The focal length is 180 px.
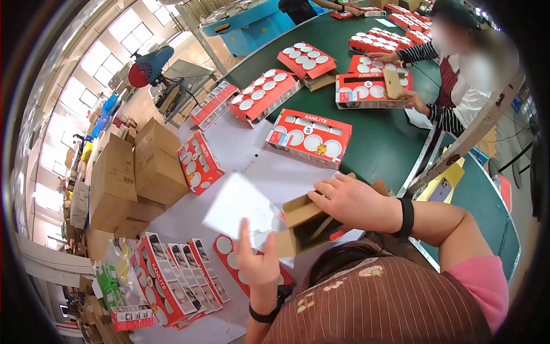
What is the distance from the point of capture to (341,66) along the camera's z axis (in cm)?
102.1

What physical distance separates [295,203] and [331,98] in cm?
67.8

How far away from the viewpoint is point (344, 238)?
1.852 feet

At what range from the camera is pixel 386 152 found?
624mm

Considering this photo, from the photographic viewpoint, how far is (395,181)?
57.0 centimetres

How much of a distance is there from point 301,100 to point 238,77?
537mm

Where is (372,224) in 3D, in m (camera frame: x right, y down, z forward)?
(0.157, 0.077, 0.250)

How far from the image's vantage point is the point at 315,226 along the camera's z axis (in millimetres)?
605

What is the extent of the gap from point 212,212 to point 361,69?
1025mm

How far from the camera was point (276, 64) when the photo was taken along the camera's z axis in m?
0.989

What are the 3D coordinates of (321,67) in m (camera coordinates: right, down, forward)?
(0.242, -0.580, 0.780)

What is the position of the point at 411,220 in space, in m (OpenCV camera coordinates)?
(0.218, 0.069, 0.217)

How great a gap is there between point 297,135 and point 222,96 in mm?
565

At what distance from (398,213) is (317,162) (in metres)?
0.461

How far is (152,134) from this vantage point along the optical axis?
73.0 cm

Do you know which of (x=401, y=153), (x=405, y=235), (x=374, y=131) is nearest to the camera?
(x=405, y=235)

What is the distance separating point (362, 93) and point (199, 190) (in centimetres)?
87.1

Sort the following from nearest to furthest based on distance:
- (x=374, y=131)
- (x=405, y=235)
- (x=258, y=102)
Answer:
(x=405, y=235) → (x=374, y=131) → (x=258, y=102)

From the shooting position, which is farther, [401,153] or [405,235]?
[401,153]

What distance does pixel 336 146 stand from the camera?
62.8cm

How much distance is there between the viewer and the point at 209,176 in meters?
0.772
